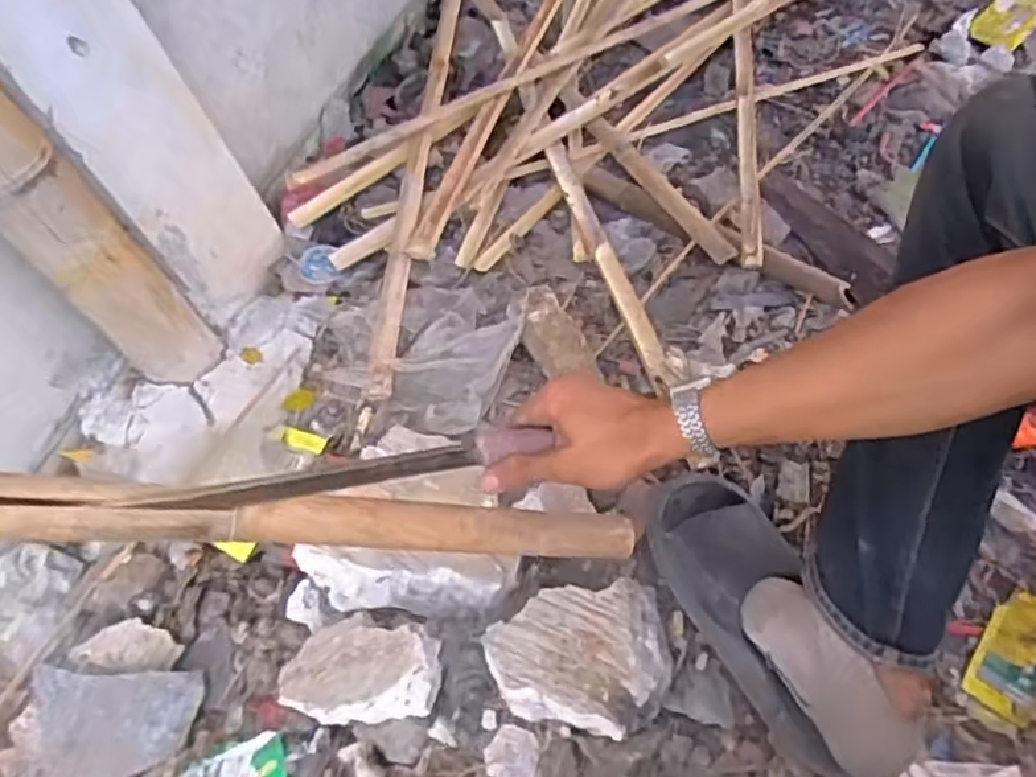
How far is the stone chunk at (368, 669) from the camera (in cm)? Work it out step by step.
Edge pixels: (279, 671), (441, 671)
Real span ≈ 15.5 cm
Span in pixels = 441 - 279 = 162 px
Focal length ≈ 820 px
Depth = focal length * real span / span in pixels = 820 * 15.5 / 162 = 78.5 cm
